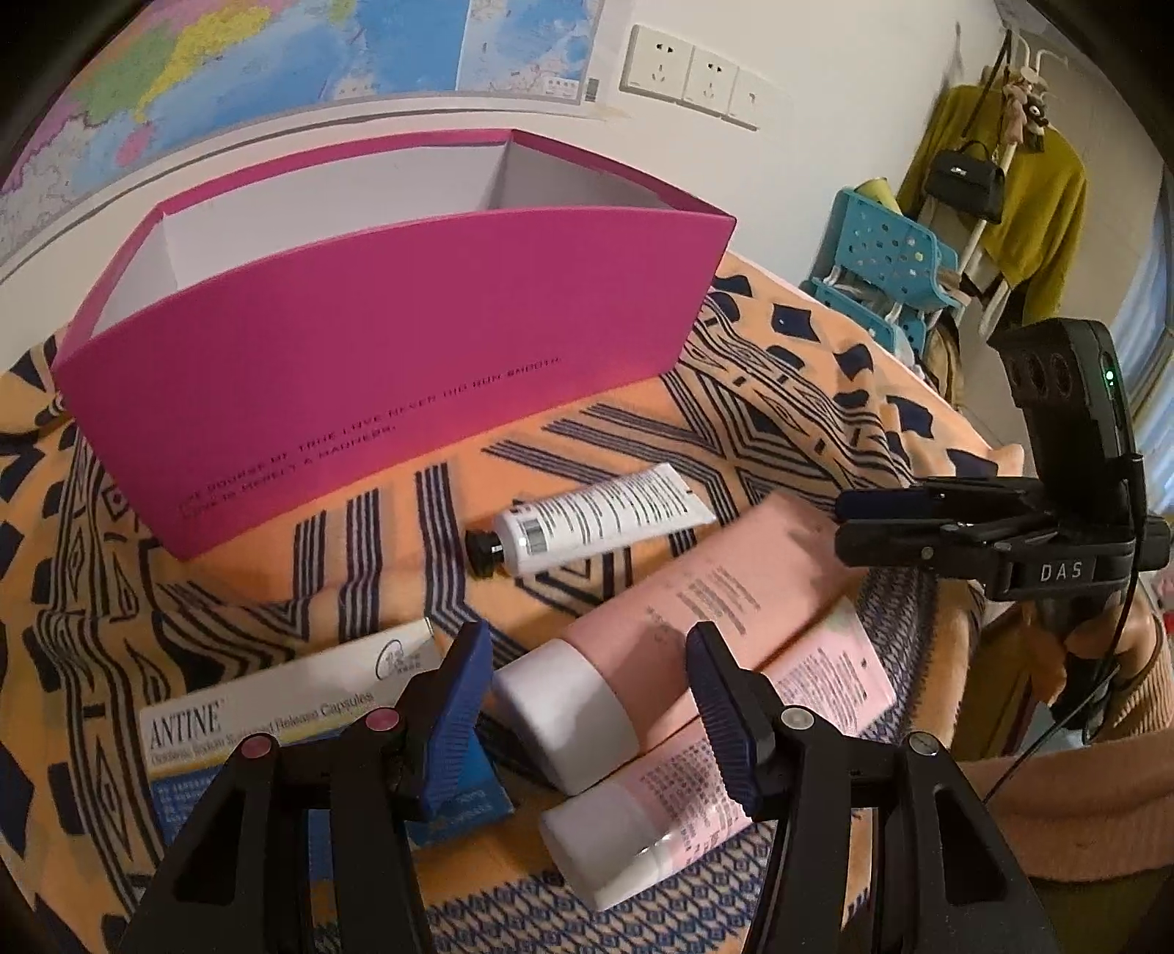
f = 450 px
The white tube at [540, 534] has a width of 2.4 cm.
Seen from the camera, the pink box lies at a depth of 11.0 cm.
From the viewpoint of this photo, the patterned cloth is 27.3 cm away.
As the crow flies, the pink box at [315, 319] to the white tube at [540, 534] is 10.2 cm.
The distance from the camera to the white tube at [540, 534] is 15.0 cm.
